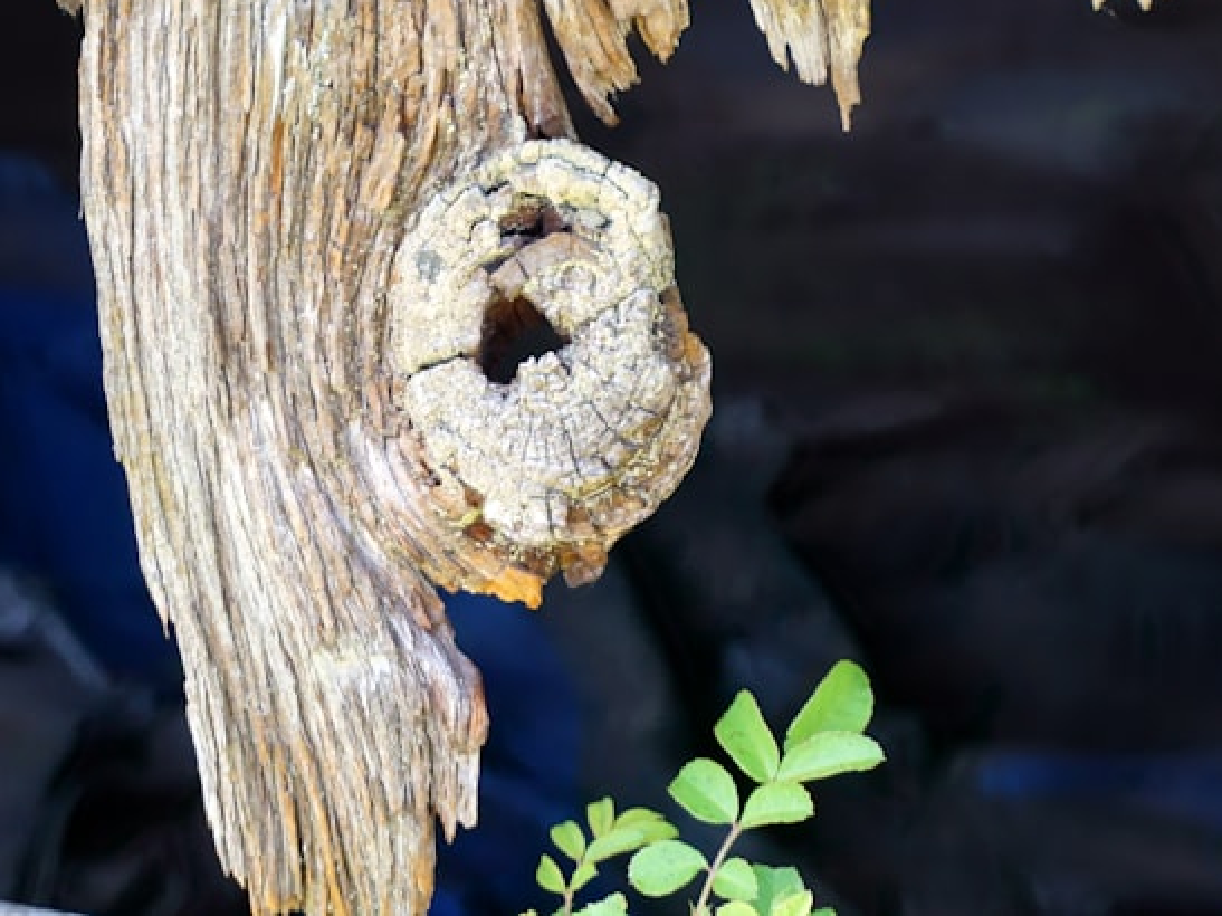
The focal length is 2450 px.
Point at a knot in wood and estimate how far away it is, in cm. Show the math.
Location: (546, 354)
Edges: (523, 144), (573, 581)
Apparent size = sqrt((573 - 523)**2 + (581 - 144)**2) = 440 px
Real size ~ 5.3 cm
Distance = focal length * real size / apparent size = 2450 * 5.3 / 440 = 29.5 cm
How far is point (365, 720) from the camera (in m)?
0.314
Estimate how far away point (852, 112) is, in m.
0.375
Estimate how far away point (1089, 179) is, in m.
0.374
